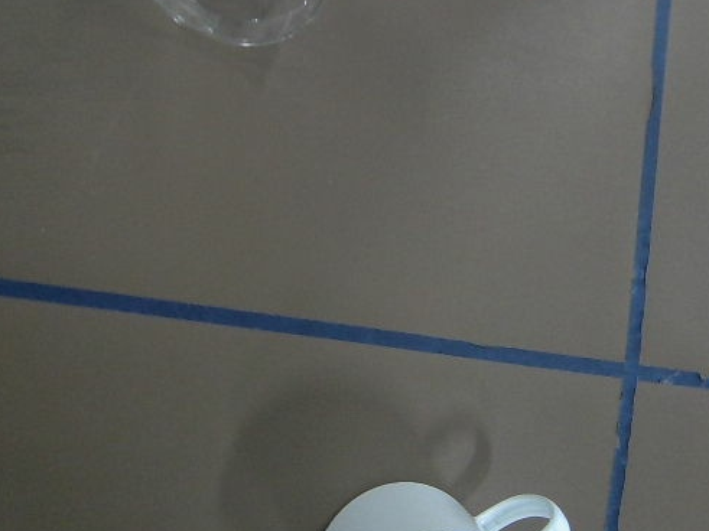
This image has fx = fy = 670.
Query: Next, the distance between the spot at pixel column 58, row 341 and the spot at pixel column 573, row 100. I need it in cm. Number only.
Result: 33.4
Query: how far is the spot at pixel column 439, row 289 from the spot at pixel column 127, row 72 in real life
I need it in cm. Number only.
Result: 21.7
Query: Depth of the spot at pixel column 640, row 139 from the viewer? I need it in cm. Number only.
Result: 42.4
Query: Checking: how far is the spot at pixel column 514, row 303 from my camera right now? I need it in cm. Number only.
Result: 40.7
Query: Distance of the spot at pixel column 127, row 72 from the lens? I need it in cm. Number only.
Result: 36.8
